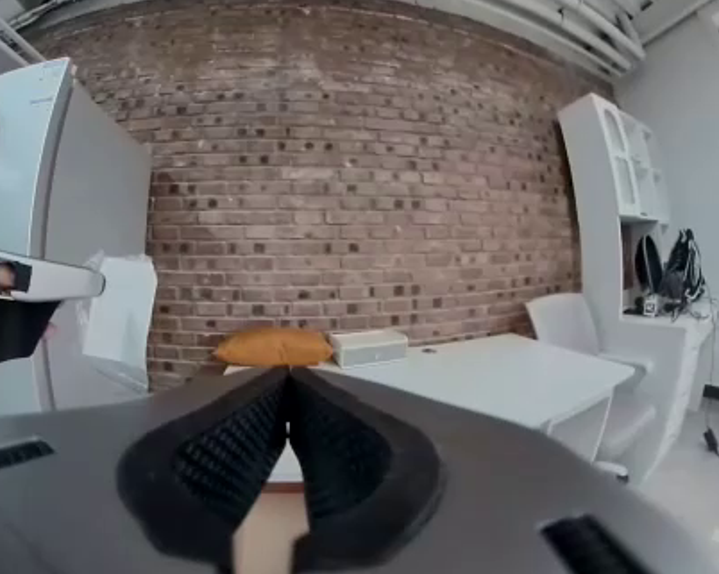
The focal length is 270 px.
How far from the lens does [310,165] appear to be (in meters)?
0.963

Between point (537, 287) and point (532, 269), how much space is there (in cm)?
10.2

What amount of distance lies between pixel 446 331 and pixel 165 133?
1.450 m

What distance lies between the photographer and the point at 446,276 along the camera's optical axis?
1.177m

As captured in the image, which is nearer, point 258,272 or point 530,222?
point 258,272

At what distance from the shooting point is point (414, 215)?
1109 mm

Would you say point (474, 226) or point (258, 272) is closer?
point (258, 272)

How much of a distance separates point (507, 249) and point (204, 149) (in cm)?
142.4

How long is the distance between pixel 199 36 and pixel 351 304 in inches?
55.21

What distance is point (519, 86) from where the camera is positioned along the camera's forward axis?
128.1 centimetres

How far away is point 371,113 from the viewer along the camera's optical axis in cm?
102.0

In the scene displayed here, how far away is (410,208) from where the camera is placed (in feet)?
3.616

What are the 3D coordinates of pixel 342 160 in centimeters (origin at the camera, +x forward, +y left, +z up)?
(99.9, 5.3, 50.2)

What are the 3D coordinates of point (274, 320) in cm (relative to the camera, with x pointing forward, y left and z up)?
(97.8, 31.0, -13.4)

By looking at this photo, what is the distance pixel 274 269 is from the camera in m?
0.960

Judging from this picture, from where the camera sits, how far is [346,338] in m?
0.968

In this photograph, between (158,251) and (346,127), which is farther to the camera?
(346,127)

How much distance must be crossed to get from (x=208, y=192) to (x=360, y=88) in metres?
0.802

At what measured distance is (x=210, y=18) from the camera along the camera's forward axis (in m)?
0.750

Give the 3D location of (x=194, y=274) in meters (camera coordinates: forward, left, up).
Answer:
(0.873, 0.603, 0.029)

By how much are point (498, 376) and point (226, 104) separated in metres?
1.379
